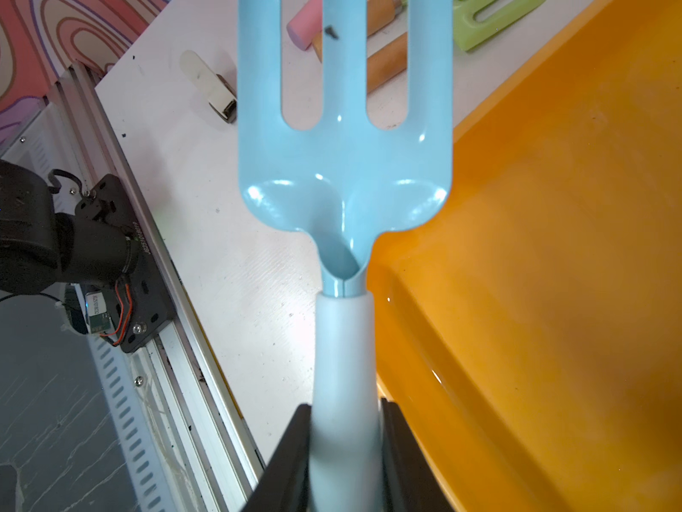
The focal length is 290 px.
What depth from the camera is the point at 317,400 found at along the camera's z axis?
3.19 inches

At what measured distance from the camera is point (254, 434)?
0.833 feet

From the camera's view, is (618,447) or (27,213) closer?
(618,447)

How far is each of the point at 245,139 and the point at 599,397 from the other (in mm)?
251

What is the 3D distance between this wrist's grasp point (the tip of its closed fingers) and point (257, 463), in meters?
0.211

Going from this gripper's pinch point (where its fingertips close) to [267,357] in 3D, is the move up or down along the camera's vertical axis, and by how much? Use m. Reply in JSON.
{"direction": "down", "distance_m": 0.035}

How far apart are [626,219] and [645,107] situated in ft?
0.259

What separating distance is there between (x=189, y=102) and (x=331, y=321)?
368 mm

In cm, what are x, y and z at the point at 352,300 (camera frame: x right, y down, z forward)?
(0.3, 1.2, 8.3)

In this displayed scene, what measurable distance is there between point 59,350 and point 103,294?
0.097 m

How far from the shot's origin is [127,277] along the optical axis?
0.314 m

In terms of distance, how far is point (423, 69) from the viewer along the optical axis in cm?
8.5

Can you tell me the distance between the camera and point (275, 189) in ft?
0.287

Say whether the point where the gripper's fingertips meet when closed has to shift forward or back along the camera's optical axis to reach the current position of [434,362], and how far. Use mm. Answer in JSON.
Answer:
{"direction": "forward", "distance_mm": 121}

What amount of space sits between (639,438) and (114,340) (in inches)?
17.69

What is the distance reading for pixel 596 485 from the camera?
6.93 inches

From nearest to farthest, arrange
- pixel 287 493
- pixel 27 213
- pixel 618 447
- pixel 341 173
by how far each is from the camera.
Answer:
pixel 287 493, pixel 341 173, pixel 618 447, pixel 27 213

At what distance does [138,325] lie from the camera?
0.963ft

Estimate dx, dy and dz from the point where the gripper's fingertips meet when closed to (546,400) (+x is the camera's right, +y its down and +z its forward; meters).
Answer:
(0.137, 0.042, 0.096)

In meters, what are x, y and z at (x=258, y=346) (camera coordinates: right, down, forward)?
(-0.076, 0.078, 0.267)

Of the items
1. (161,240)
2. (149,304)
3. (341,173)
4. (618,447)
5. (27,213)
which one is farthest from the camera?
(161,240)

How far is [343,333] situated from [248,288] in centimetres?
21.8

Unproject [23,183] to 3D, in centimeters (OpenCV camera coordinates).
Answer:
(-25.8, -5.5, 24.2)

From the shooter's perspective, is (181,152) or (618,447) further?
(181,152)

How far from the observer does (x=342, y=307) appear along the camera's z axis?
3.27 inches

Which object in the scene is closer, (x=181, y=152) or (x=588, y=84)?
(x=588, y=84)

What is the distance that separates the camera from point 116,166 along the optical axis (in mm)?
368
